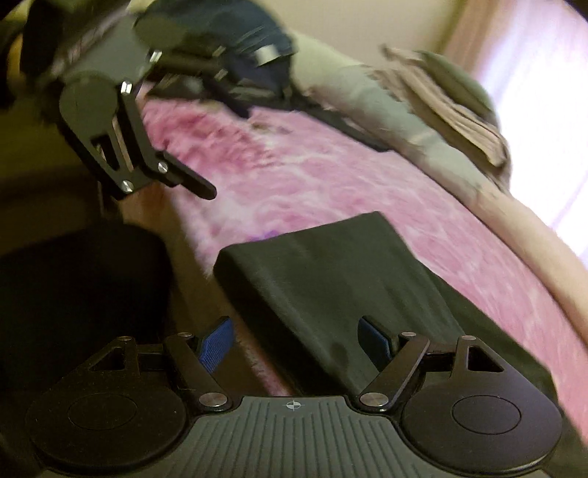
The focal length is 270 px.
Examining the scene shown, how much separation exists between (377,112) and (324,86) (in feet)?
1.024

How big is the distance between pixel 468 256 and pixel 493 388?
46.5cm

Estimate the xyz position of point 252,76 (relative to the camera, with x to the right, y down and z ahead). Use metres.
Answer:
(-0.097, -0.465, 0.589)

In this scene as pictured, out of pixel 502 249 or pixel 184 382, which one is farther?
pixel 502 249

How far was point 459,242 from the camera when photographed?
1.501ft

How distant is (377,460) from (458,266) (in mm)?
423

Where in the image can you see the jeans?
(331, 279)

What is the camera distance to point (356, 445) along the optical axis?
0.044 metres

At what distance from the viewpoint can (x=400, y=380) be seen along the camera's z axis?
0.066m

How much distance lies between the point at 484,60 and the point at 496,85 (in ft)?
0.842

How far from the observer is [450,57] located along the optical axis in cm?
154.6

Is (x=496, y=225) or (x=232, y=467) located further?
(x=496, y=225)

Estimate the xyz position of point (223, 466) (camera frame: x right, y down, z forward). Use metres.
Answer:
(-0.012, 0.037, 0.039)

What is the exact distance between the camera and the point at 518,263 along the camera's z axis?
563 millimetres

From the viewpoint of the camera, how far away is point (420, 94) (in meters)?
0.845

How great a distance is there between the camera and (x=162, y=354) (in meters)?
0.081

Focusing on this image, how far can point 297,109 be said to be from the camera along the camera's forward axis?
704mm

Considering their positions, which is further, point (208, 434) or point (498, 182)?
point (498, 182)
